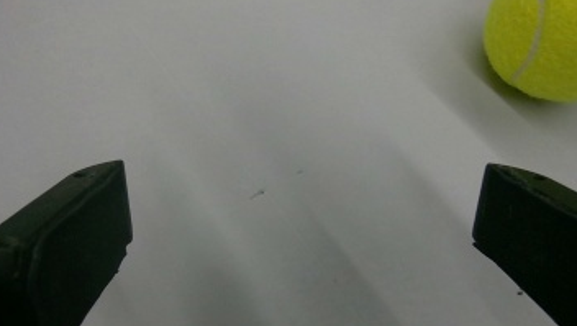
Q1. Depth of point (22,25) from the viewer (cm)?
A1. 15.0 cm.

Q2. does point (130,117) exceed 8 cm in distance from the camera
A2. Yes.

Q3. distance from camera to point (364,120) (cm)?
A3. 15.7 cm.

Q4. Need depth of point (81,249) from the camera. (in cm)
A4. 6.6 cm.

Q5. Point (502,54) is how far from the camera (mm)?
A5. 153 mm.

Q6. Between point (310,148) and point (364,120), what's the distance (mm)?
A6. 29 mm.

